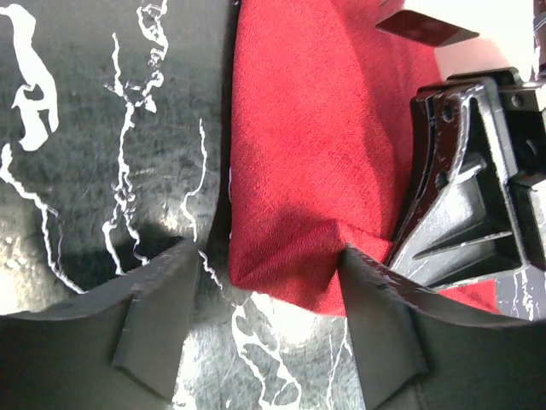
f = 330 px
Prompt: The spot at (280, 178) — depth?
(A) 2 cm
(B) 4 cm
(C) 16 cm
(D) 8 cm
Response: (C) 16 cm

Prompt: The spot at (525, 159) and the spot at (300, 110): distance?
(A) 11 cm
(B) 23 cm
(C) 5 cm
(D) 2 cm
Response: (A) 11 cm

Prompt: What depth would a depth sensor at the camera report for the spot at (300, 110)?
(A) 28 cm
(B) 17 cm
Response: (B) 17 cm

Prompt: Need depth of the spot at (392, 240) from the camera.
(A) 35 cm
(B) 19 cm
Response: (B) 19 cm

